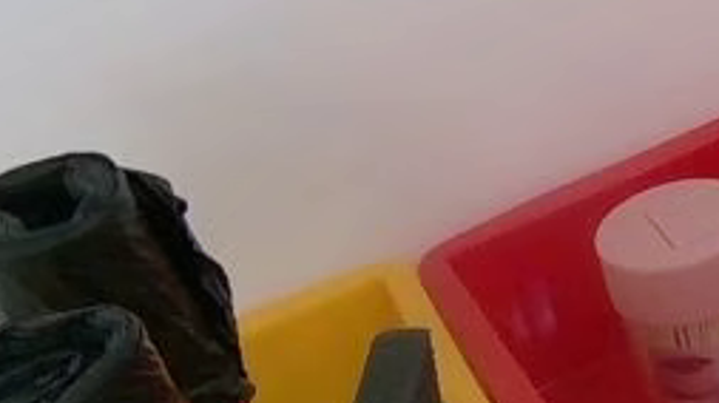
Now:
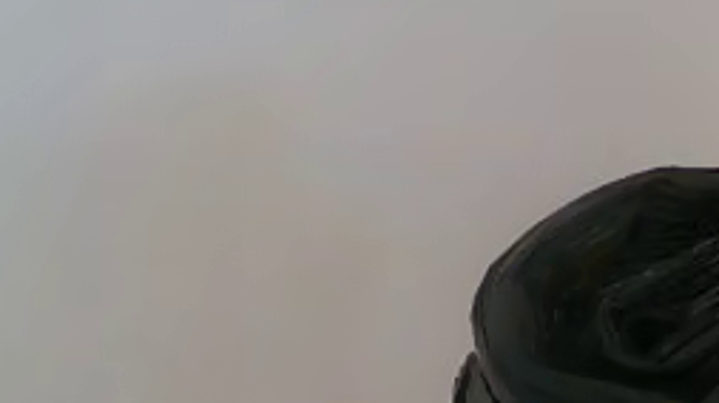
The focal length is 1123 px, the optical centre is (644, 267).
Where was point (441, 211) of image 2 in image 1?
out of view
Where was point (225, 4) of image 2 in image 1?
out of view
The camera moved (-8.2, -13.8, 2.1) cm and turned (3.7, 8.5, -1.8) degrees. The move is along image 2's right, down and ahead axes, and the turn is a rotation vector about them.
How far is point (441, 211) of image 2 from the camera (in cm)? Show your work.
In image 1: out of view, so can't triangulate
Depth ≈ 29.6 cm
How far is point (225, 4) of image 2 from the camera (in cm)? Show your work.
In image 1: out of view, so can't triangulate
Depth ≈ 24.9 cm
